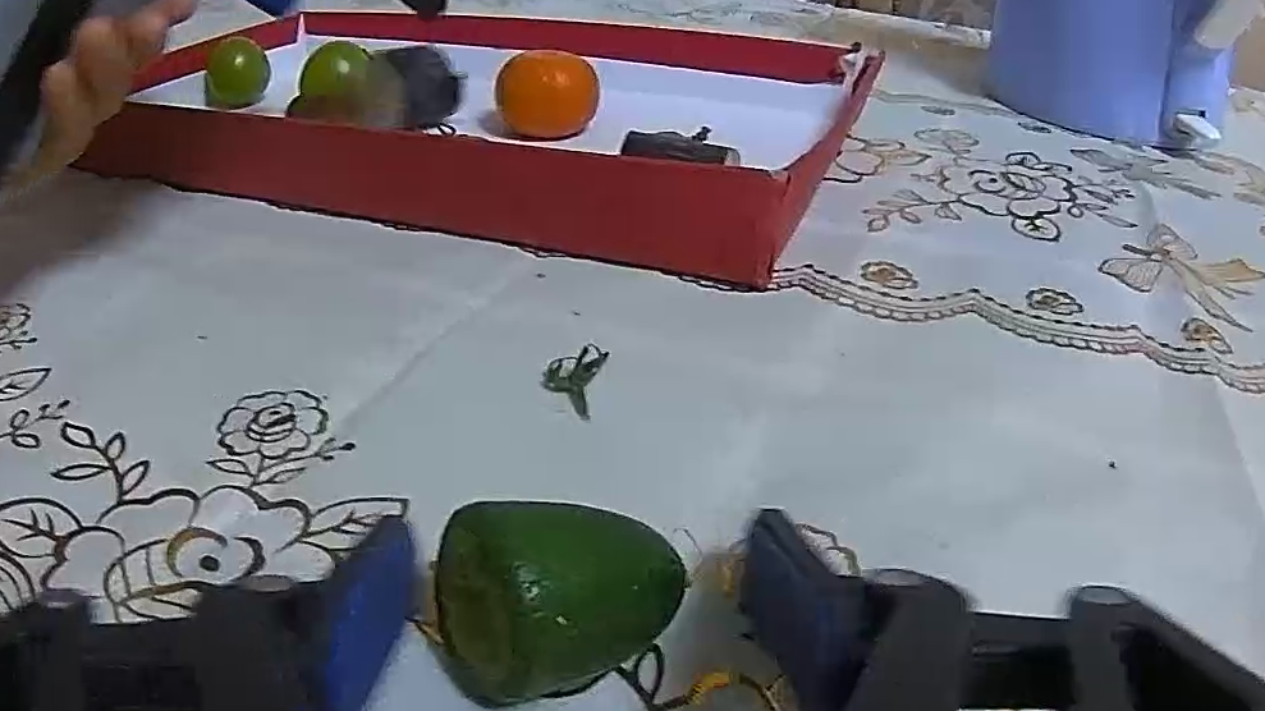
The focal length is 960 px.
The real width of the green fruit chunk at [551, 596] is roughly four centimetres.
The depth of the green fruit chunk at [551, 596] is twelve centimetres.
